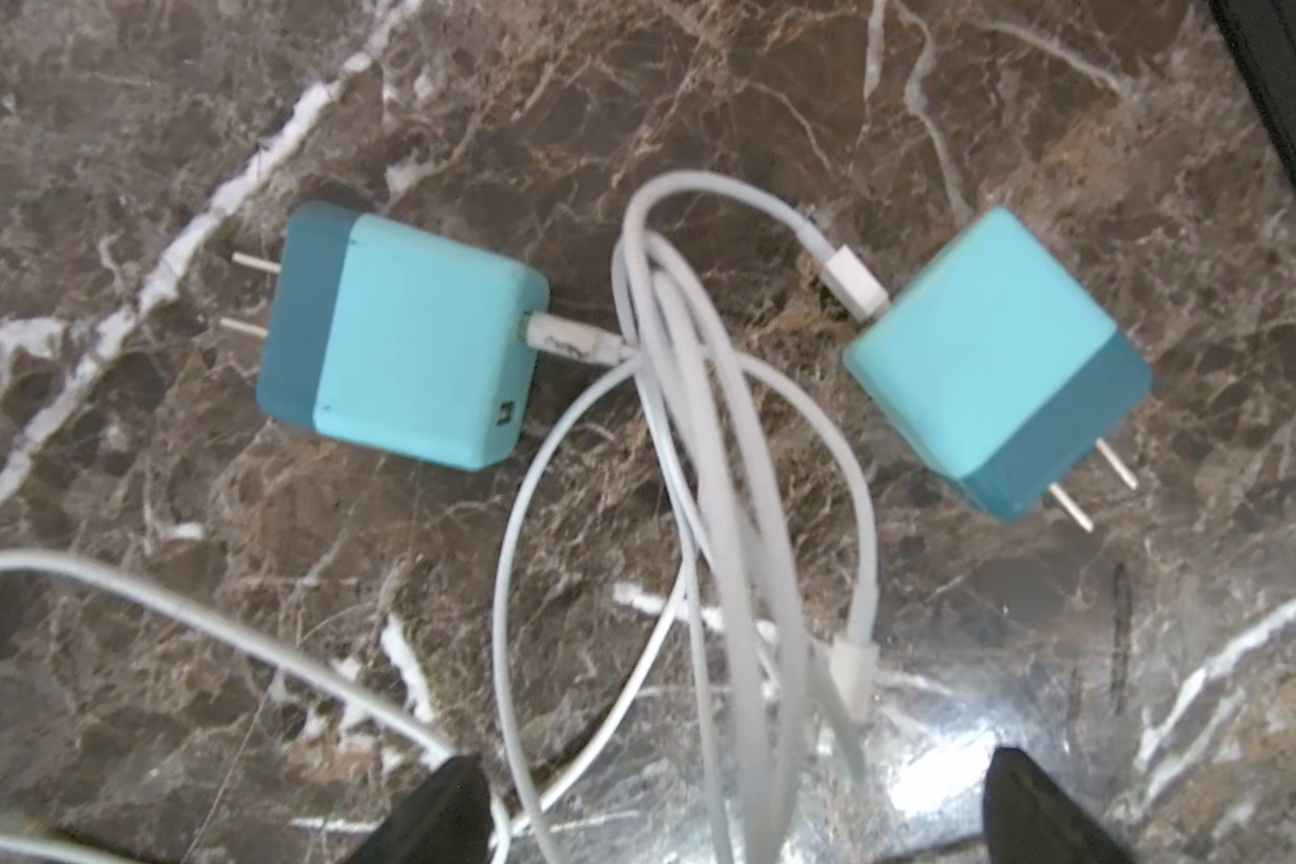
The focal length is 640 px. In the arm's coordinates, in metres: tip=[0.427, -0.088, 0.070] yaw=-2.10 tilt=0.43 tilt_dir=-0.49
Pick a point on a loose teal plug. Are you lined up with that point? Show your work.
Loose teal plug: at (408, 341)
Where the gripper would land: (741, 643)
Offset right in the picture ~ -0.065 m
Offset up in the picture ~ 0.065 m
Picture right, in the arm's axes = (cos(yaw), sin(yaw)) = (cos(-2.10), sin(-2.10)) = (-0.505, -0.863)
Picture up, in the arm's axes = (-sin(yaw), cos(yaw)) = (0.863, -0.505)
Move = offset right * picture right + offset up * picture up = -0.065 * (-0.505, -0.863) + 0.065 * (0.863, -0.505) = (0.089, 0.023) m
Target = tip + move = (0.427, -0.088) + (0.089, 0.023) = (0.516, -0.065) m
Distance to move = sqrt(0.089**2 + 0.023**2) = 0.092 m
Lined up (within 0.02 m)? 0.092 >= 0.02, so no
